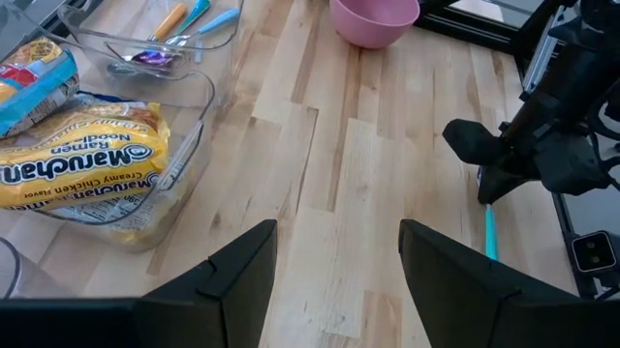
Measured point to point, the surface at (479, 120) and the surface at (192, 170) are 44.4 centimetres apart.
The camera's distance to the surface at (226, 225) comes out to 33.9 centimetres.
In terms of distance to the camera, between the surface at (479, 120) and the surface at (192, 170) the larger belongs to the surface at (479, 120).
